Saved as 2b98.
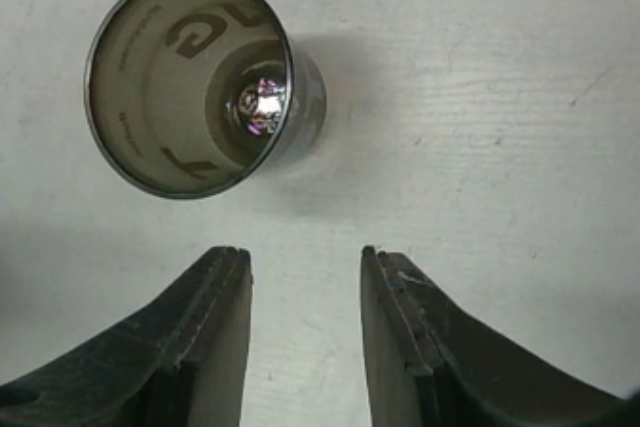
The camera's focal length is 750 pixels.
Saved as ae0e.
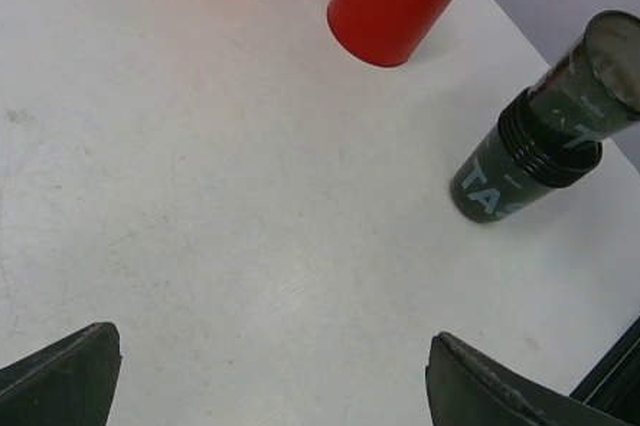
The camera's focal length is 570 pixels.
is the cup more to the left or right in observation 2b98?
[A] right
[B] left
B
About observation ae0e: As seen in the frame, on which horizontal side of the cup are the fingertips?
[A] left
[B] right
A
